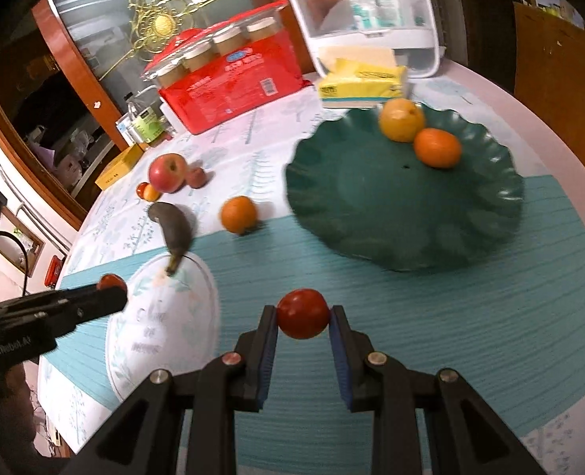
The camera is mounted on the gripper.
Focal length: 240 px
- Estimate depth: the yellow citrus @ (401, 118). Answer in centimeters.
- 22.1cm
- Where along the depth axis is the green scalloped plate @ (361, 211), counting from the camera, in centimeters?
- 20.9cm
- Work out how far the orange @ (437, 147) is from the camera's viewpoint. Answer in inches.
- 7.2in
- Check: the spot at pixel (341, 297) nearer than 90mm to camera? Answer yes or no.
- no
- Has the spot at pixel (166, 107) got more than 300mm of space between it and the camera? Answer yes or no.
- yes
